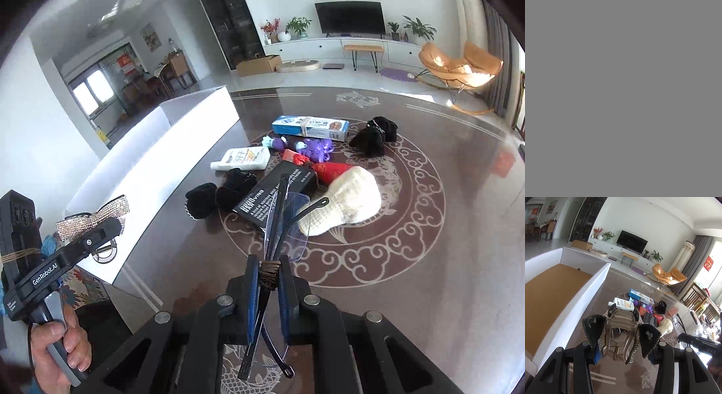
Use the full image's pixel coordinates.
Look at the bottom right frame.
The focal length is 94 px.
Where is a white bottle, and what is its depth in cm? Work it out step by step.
Location: (624, 304)
Opposite edges: (613, 301), (634, 308)
Size in the image = √((634 - 613)² + (308 - 301)²) = 22 px
True size ≈ 9.1 cm
Depth = focal length × true size / size in the image = 94 × 9.1 / 22 = 38.9 cm
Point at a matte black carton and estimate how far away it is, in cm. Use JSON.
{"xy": [650, 319], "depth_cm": 34.9}
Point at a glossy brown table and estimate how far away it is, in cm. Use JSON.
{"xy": [619, 374], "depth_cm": 19.2}
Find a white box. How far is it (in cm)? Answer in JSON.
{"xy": [588, 287], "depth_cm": 23.3}
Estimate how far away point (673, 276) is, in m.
2.207
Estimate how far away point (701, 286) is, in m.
2.040
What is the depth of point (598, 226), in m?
2.275
